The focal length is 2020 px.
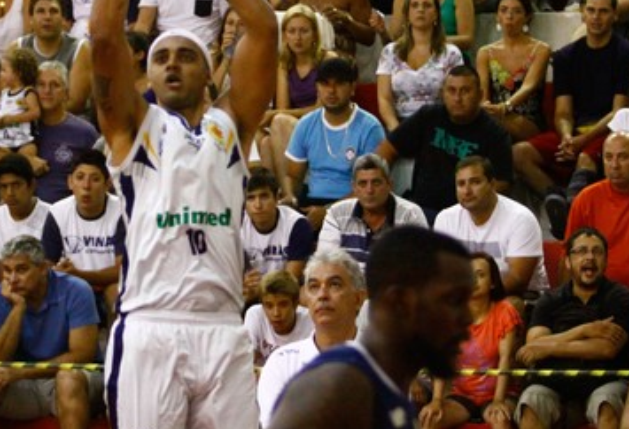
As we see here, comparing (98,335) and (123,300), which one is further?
(98,335)

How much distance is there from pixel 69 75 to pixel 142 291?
265 inches

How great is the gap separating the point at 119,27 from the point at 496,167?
5958 millimetres

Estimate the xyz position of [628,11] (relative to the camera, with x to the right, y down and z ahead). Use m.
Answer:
(2.23, -1.44, 14.46)

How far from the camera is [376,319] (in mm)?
4803

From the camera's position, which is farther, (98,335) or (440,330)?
(98,335)

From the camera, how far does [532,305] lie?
11.7 m

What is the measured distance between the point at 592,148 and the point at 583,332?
91.2 inches

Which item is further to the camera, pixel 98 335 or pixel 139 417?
pixel 98 335

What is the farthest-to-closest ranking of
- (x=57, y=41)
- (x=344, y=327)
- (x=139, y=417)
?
(x=57, y=41)
(x=344, y=327)
(x=139, y=417)

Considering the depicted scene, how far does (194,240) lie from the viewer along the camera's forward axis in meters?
7.20

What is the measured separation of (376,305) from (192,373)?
96.0 inches

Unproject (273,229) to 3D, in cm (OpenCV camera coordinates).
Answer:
(-24, 9, 1189)

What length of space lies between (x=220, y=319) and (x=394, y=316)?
2.53m

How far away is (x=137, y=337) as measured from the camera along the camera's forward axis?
282 inches

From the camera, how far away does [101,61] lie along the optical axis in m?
7.10

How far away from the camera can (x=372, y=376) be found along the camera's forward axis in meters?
4.65

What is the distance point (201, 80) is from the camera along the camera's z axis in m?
7.27

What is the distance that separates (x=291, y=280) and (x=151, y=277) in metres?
3.81

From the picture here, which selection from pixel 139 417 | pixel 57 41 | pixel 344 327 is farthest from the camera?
pixel 57 41

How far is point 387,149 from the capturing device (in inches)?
504

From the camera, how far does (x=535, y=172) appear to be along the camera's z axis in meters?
13.2

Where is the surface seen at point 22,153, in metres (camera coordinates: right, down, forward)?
(-1.90, -0.40, 13.06)
